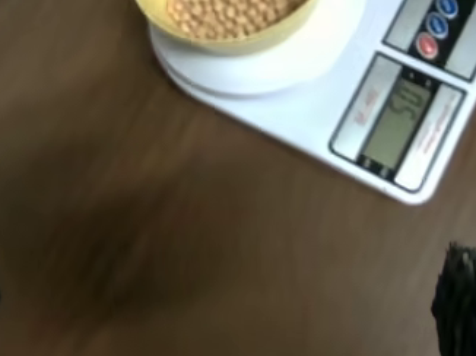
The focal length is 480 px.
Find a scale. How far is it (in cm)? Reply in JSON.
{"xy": [362, 91], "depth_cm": 28.3}
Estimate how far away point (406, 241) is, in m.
0.269
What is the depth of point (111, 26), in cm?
37.1
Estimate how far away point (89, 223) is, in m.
0.326
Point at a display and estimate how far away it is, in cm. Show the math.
Location: (411, 97)
Edge pixels: (379, 162), (416, 85)
Size in pixels = √((416 - 379)² + (162 - 85)²) = 85 px
Physical size ≈ 5.2 cm
Distance = focal length × physical size / size in pixels = 480 × 5.2 / 85 = 29.4 cm
